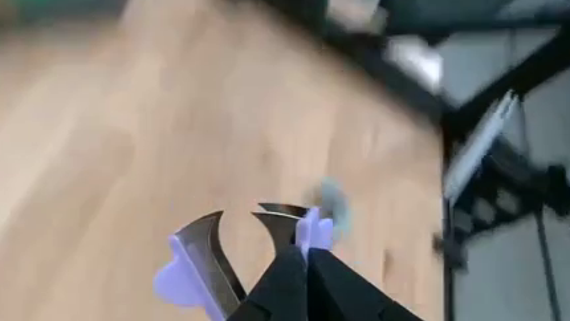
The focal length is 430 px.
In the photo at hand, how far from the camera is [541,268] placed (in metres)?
2.26

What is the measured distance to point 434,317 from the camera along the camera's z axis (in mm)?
459

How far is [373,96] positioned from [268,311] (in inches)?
22.39

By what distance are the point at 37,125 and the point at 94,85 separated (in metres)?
0.07

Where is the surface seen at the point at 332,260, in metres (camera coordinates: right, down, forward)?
(0.010, 0.023, 0.096)

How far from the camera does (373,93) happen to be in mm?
617

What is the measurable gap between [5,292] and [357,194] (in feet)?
1.15

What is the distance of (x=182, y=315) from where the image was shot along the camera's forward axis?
0.32m

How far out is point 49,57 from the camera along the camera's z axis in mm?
363

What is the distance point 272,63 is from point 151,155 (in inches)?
8.55

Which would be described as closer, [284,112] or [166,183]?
[166,183]

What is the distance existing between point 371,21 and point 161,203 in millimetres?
385

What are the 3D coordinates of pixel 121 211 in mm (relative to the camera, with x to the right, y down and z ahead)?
(-129, 40, 329)

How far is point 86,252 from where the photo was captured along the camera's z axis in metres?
0.30

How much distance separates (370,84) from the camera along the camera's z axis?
2.051ft

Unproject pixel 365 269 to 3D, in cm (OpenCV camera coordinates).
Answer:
(8.2, 11.2, 44.0)

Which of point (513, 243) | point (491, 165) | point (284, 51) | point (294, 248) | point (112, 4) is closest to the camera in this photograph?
point (294, 248)

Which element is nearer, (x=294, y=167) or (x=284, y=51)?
(x=294, y=167)

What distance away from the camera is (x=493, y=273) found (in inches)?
78.78

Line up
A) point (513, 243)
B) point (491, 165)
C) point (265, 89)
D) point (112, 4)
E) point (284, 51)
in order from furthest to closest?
point (513, 243) → point (491, 165) → point (284, 51) → point (265, 89) → point (112, 4)

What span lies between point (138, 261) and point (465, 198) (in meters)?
0.57

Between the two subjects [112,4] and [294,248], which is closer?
[294,248]

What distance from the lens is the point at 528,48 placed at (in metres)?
0.54
